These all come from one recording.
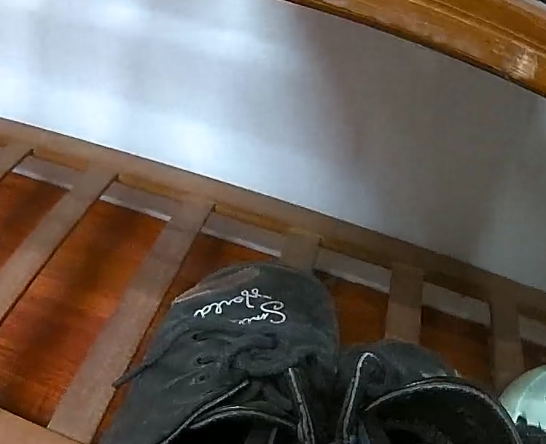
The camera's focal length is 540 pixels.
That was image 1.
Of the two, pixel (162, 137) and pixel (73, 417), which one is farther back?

pixel (162, 137)

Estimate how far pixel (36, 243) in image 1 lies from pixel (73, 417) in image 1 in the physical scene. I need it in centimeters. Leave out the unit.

11.5

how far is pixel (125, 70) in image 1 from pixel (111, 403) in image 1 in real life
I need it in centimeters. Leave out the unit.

21.2

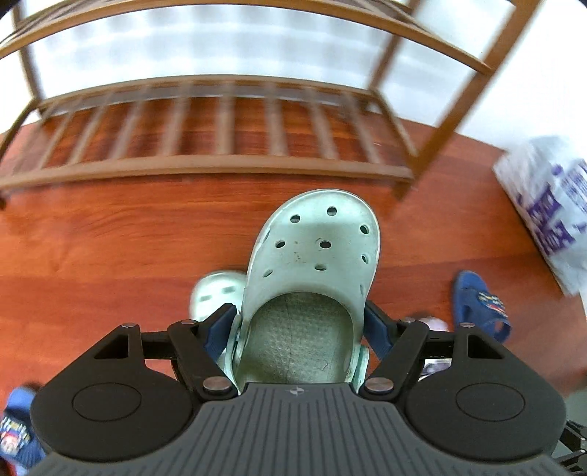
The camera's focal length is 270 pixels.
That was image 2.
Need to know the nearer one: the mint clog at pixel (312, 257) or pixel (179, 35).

mint clog at pixel (312, 257)

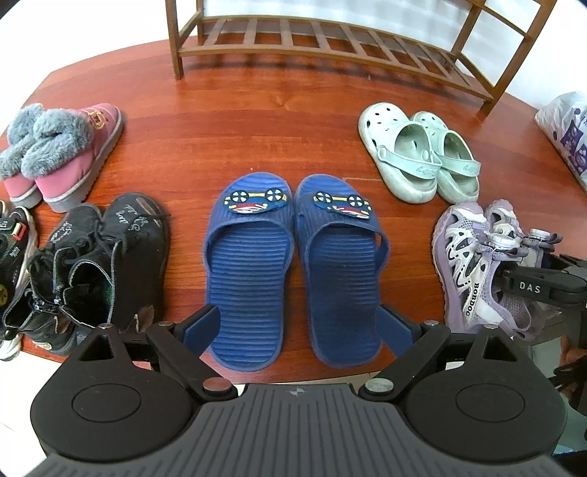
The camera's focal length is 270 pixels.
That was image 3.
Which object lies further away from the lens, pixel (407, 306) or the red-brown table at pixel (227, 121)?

red-brown table at pixel (227, 121)

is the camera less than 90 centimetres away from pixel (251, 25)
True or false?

True

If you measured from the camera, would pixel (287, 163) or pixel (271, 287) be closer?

pixel (271, 287)

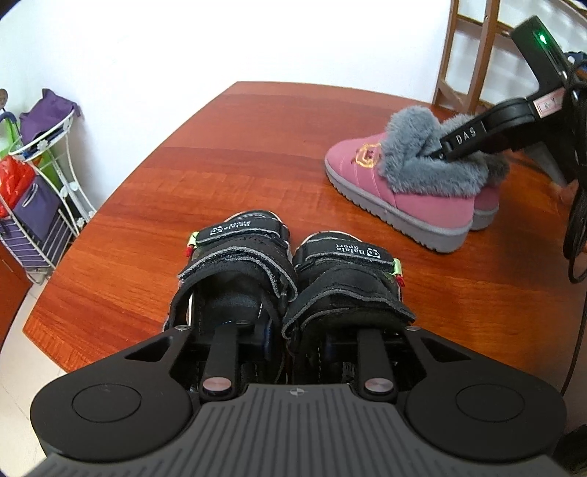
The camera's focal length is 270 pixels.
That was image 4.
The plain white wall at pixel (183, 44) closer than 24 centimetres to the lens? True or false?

False

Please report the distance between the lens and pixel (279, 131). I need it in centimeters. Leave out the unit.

41.4

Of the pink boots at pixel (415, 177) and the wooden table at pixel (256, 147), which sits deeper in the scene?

wooden table

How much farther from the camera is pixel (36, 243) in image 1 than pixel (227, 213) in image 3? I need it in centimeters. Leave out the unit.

6.3

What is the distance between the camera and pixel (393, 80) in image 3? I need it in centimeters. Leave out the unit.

47.8

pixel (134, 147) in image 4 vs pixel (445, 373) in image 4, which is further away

pixel (134, 147) in image 4

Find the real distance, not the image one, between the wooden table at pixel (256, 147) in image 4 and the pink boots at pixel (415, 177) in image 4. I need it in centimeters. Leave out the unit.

24.2

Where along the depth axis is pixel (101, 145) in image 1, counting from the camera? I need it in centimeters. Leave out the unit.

36.9

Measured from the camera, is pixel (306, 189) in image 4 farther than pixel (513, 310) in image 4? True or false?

True

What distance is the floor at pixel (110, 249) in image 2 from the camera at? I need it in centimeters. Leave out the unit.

27.5

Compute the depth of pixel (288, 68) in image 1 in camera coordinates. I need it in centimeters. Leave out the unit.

31.8

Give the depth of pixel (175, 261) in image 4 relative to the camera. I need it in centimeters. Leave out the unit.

24.6

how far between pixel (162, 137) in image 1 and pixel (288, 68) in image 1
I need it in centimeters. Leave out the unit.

10.0

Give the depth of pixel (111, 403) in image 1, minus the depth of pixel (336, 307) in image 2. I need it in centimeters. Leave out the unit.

10.4

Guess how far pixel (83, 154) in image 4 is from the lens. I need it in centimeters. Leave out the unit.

88.2

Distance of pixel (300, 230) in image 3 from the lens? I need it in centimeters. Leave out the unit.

24.0

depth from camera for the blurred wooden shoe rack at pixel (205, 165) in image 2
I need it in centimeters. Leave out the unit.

29.7

